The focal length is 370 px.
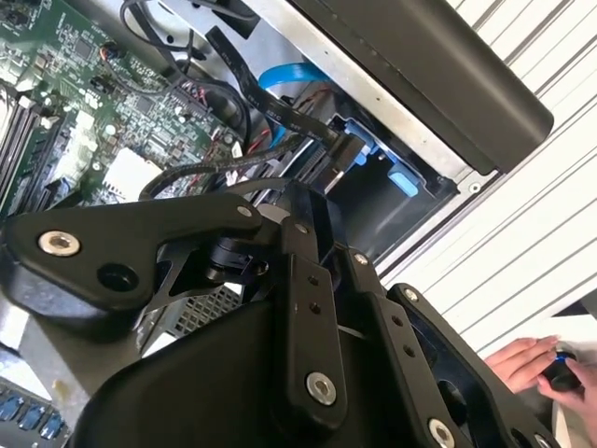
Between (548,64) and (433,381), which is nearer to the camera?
(433,381)

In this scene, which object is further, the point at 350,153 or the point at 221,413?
the point at 350,153

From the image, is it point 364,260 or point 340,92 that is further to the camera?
point 340,92

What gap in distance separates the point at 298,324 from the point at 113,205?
5.1 centimetres

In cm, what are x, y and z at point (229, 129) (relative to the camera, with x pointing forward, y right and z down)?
(31.3, -5.7, -7.9)

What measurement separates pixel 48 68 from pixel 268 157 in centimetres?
23.5

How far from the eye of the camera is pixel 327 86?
0.617 ft

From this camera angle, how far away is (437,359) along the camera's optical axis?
0.104 metres

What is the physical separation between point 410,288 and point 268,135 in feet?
0.527

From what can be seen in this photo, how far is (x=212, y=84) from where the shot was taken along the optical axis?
289 millimetres

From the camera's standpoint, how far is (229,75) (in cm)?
30.1

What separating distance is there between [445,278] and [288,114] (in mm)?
323

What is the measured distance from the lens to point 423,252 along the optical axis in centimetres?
38.4

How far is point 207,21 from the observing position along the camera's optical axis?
0.205 metres

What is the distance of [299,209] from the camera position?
5.39 inches

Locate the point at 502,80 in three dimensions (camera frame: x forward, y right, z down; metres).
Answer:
(0.149, 0.084, -0.058)

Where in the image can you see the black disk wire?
(271, 105)

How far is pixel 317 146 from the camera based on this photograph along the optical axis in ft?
0.598
